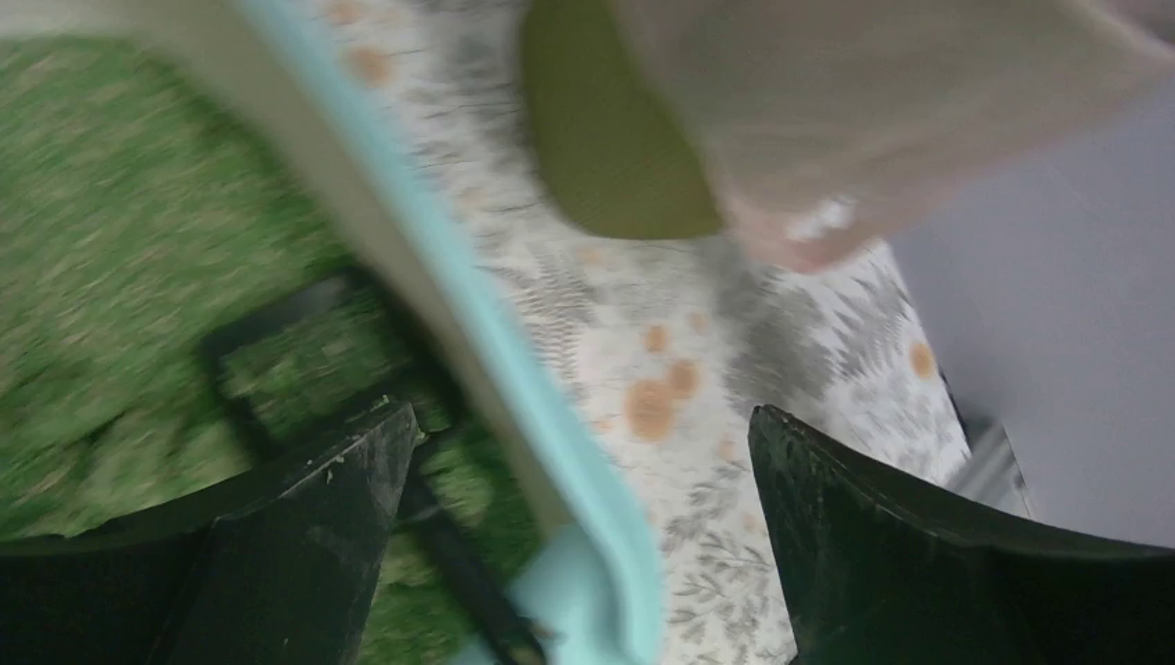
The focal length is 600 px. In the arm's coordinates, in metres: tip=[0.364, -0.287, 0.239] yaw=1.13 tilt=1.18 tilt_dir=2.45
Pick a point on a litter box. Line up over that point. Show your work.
Litter box: pixel (585, 608)
Going straight down, the gripper lands at: (383, 449)
Error right in the image: about 0.075 m
Error up in the image: about -0.073 m
Image right, in the arm's axes = (cos(yaw), sin(yaw)) = (cos(1.13), sin(1.13)) = (0.427, 0.904)
Image up, in the arm's axes = (-sin(yaw), cos(yaw)) = (-0.904, 0.427)
Move = error right * image right + error up * image up = 0.075 * (0.427, 0.904) + (-0.073) * (-0.904, 0.427) = (0.098, 0.037) m
Target = tip + move = (0.364, -0.287) + (0.098, 0.037) = (0.462, -0.250) m
Length of the move = sqrt(0.098^2 + 0.037^2) = 0.105 m
Lined up before moving (within 0.02 m)? 0.105 >= 0.02, so no
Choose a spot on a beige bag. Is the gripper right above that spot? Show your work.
Beige bag: pixel (838, 104)
Going straight down, the gripper lands at: (383, 449)
Error right in the image: about 0.120 m
Error up in the image: about 0.133 m
Image right, in the arm's axes = (cos(yaw), sin(yaw)) = (cos(1.13), sin(1.13)) = (0.427, 0.904)
Image up, in the arm's axes = (-sin(yaw), cos(yaw)) = (-0.904, 0.427)
Move = error right * image right + error up * image up = 0.120 * (0.427, 0.904) + 0.133 * (-0.904, 0.427) = (-0.069, 0.165) m
Target = tip + move = (0.364, -0.287) + (-0.069, 0.165) = (0.295, -0.122) m
Length of the move = sqrt((-0.069)^2 + 0.165^2) = 0.179 m
Lined up (within 0.02 m)? 0.179 >= 0.02, so no
